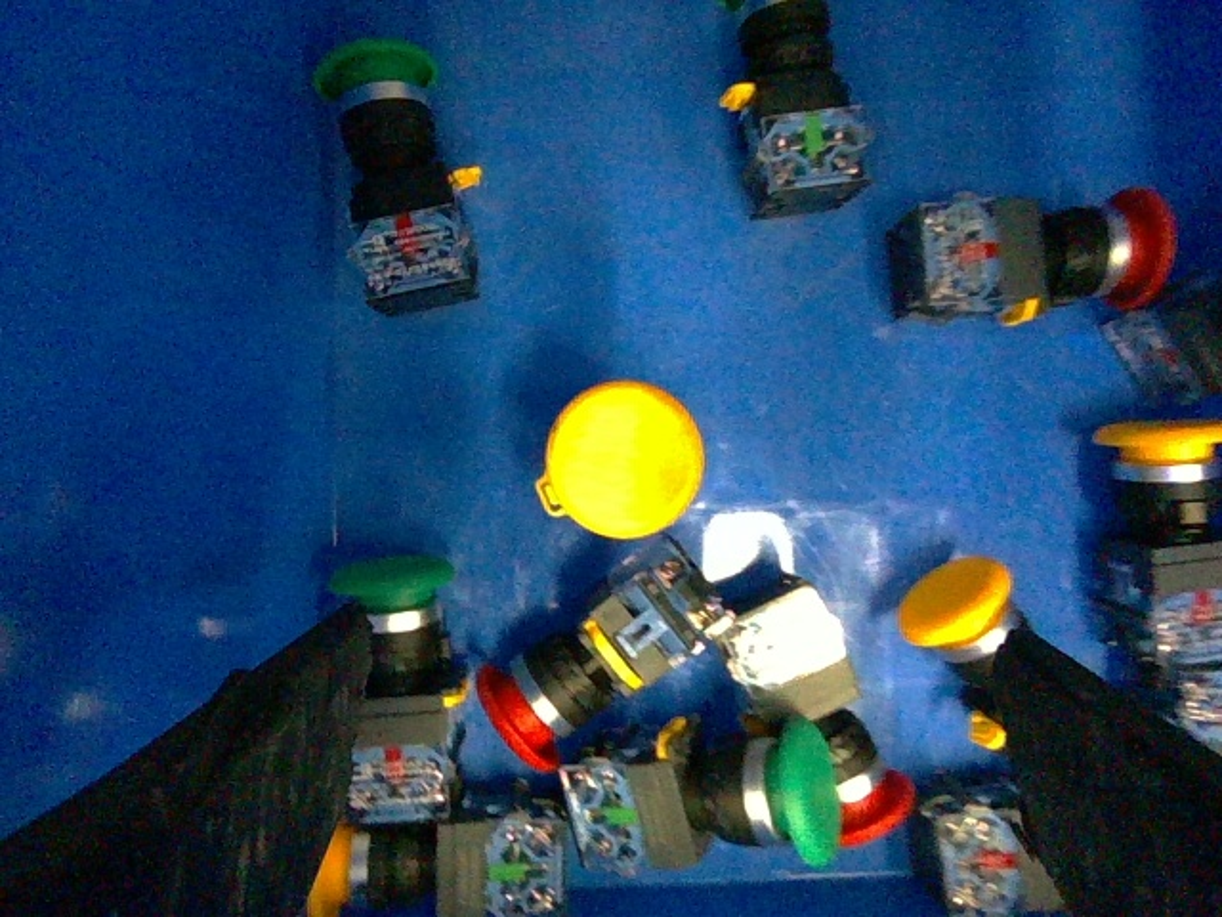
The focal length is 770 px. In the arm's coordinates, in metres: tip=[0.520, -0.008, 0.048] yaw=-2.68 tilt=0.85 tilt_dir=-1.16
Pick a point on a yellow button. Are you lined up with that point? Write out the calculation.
Yellow button: pixel (625, 461)
Where the gripper would land if lowered vertically: (609, 681)
Offset right in the picture ≈ -0.001 m
Offset up in the picture ≈ 0.047 m
Picture right, in the arm's axes = (cos(yaw), sin(yaw)) = (cos(-2.68), sin(-2.68)) = (-0.895, -0.445)
Picture up, in the arm's axes = (-sin(yaw), cos(yaw)) = (0.445, -0.895)
Move = offset right · picture right + offset up · picture up = -0.001 · (-0.895, -0.445) + 0.047 · (0.445, -0.895) = (0.022, -0.042) m
New position = tip + move = (0.520, -0.008) + (0.022, -0.042) = (0.542, -0.050) m
Distance to move = √(0.022² + (-0.042)²) = 0.047 m
Lined up (within 0.02 m)? 0.047 ≥ 0.02, so no
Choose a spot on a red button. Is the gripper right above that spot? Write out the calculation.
Red button: pixel (573, 681)
Where the gripper would land if lowered vertically: (609, 681)
Offset right in the picture ≈ -0.010 m
Offset up in the picture ≈ 0.000 m
Picture right, in the arm's axes = (cos(yaw), sin(yaw)) = (cos(-2.68), sin(-2.68)) = (-0.895, -0.445)
Picture up, in the arm's axes = (-sin(yaw), cos(yaw)) = (0.445, -0.895)
Move = offset right · picture right + offset up · picture up = -0.010 · (-0.895, -0.445) + 0.000 · (0.445, -0.895) = (0.009, 0.004) m
New position = tip + move = (0.520, -0.008) + (0.009, 0.004) = (0.529, -0.004) m
Distance to move = √(0.009² + 0.004²) = 0.010 m
Lined up (within 0.02 m)? 0.010 < 0.02, so yes
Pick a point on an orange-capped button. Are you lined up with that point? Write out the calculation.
Orange-capped button: pixel (955, 604)
Where the gripper would land if lowered vertically: (609, 681)
Offset right in the picture ≈ 0.104 m
Offset up in the picture ≈ 0.024 m
Picture right, in the arm's axes = (cos(yaw), sin(yaw)) = (cos(-2.68), sin(-2.68)) = (-0.895, -0.445)
Picture up, in the arm's axes = (-sin(yaw), cos(yaw)) = (0.445, -0.895)
Move = offset right · picture right + offset up · picture up = 0.104 · (-0.895, -0.445) + 0.024 · (0.445, -0.895) = (-0.082, -0.068) m
New position = tip + move = (0.520, -0.008) + (-0.082, -0.068) = (0.438, -0.076) m
Distance to move = √((-0.082)² + (-0.068)²) = 0.107 m
Lined up (within 0.02 m)? 0.107 ≥ 0.02, so no
